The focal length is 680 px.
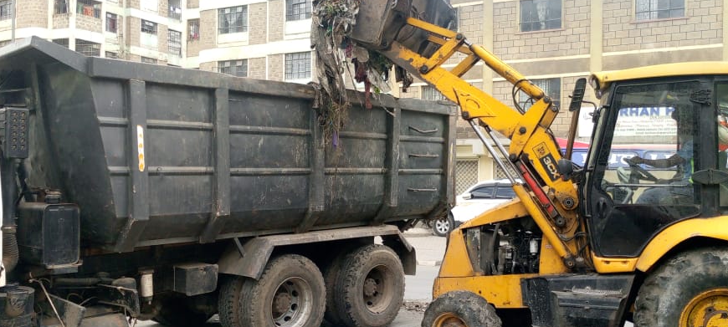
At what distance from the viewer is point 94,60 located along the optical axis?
4896 mm

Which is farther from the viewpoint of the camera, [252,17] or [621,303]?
[252,17]

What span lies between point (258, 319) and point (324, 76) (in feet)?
7.39

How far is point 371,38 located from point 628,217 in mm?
2649

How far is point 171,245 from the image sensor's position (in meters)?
5.91

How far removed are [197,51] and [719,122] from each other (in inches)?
1478

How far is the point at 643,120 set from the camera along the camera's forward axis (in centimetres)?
492

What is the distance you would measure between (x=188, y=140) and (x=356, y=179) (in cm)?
193

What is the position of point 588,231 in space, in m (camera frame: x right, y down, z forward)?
(1.71, 0.52, 5.09)

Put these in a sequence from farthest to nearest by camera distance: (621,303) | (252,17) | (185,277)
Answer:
1. (252,17)
2. (185,277)
3. (621,303)

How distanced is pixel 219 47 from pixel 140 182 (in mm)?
30241

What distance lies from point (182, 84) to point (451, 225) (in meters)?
11.8

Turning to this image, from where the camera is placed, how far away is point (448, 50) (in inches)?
234

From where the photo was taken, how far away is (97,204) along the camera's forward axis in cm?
506

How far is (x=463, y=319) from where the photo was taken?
17.1ft

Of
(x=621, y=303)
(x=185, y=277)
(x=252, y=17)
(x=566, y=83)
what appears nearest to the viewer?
(x=621, y=303)

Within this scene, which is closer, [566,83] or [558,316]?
[558,316]

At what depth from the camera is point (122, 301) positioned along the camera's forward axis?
5.40 metres

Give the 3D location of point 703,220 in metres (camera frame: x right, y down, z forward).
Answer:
(2.35, 0.39, 4.60)

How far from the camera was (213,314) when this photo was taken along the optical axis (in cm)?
665

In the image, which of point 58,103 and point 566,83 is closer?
point 58,103

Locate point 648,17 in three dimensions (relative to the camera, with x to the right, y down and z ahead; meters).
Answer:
(8.99, -4.60, 21.08)

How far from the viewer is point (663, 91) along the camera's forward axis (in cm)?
482
